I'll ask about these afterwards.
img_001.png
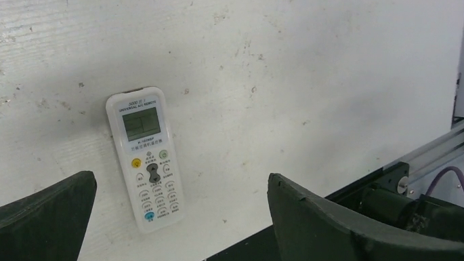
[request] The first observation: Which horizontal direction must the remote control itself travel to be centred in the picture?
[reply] Right
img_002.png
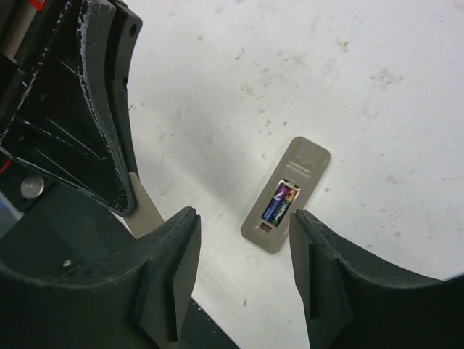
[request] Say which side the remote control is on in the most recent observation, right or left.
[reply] Right
